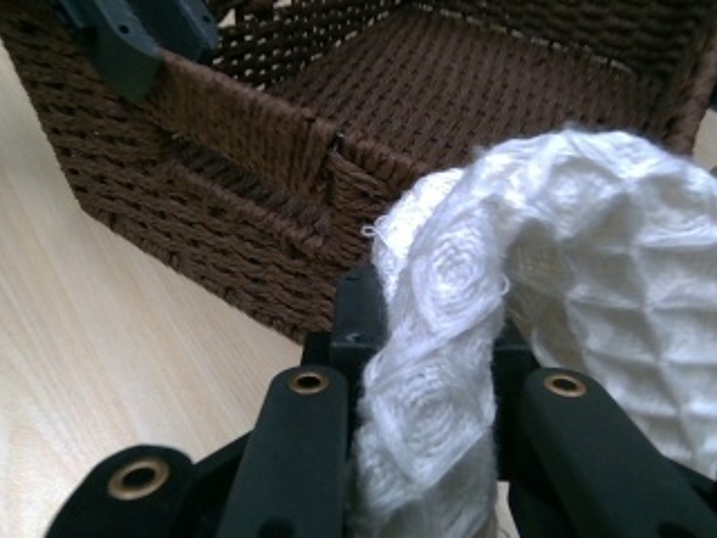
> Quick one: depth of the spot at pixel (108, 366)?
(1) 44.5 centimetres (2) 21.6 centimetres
2
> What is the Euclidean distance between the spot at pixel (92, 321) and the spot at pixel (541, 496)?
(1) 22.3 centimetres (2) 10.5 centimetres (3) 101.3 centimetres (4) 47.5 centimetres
1
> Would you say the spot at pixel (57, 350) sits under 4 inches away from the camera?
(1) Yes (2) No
2
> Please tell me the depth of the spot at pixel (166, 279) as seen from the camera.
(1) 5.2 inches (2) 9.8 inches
2
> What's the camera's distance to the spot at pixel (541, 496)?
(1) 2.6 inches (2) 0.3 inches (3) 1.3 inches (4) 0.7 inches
1
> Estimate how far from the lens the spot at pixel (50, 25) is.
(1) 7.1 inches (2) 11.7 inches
1
